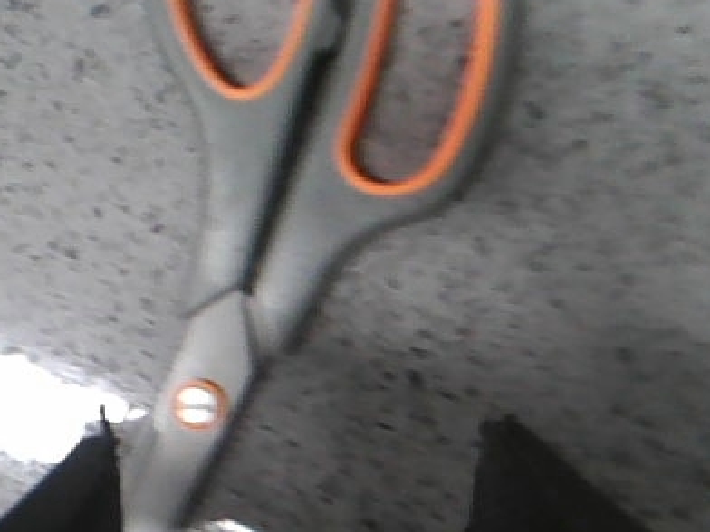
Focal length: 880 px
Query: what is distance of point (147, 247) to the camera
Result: 18.5 centimeters
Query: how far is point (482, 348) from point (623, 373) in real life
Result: 3.0 centimeters
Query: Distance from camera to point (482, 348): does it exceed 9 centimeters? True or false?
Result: true
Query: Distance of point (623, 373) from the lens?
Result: 19.1 centimeters
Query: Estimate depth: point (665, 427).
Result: 19.2 centimeters
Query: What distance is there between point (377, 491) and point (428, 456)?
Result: 1.3 centimeters
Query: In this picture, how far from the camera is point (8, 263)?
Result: 18.2 centimeters
